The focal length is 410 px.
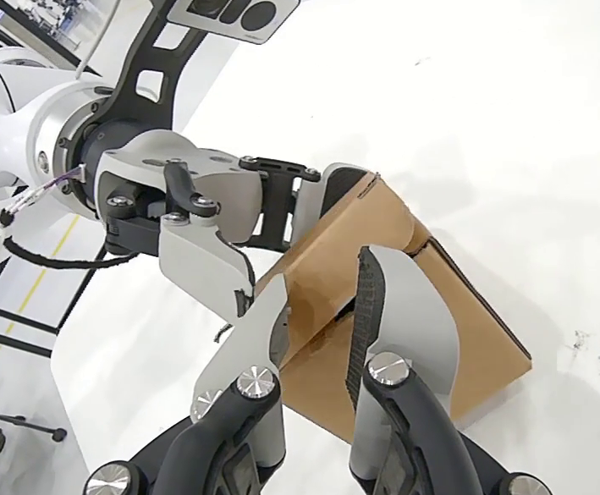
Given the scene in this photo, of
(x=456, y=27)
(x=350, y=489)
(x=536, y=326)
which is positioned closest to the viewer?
(x=536, y=326)

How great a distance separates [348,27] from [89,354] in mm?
478

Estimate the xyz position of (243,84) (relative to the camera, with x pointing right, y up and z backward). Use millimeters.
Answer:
(-79, 219, -552)

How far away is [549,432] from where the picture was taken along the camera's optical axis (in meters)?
0.156

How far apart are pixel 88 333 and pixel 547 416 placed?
51.8 centimetres

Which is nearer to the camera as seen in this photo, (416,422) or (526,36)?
(416,422)

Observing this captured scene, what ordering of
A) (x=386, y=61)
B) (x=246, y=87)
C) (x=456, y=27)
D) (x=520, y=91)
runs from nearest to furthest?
(x=520, y=91) → (x=456, y=27) → (x=386, y=61) → (x=246, y=87)

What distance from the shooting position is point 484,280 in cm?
20.8

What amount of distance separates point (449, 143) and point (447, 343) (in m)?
0.212

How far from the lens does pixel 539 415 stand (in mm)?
162

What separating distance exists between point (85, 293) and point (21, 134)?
404mm

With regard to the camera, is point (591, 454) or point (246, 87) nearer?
point (591, 454)

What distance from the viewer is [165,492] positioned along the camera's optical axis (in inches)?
2.50

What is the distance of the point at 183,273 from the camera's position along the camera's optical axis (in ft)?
0.540

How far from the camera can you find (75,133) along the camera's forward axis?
217 mm

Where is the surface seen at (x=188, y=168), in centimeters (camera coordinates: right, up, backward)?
(-5.2, 3.7, -19.2)

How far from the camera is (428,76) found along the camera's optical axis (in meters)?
0.315

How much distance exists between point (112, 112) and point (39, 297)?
282.6cm

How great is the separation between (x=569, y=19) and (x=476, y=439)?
270 mm

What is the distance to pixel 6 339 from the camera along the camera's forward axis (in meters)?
1.091

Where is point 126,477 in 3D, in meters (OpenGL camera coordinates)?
(-0.031, -0.041, -0.071)

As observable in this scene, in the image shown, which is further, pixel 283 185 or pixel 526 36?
pixel 526 36

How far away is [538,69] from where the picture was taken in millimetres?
246
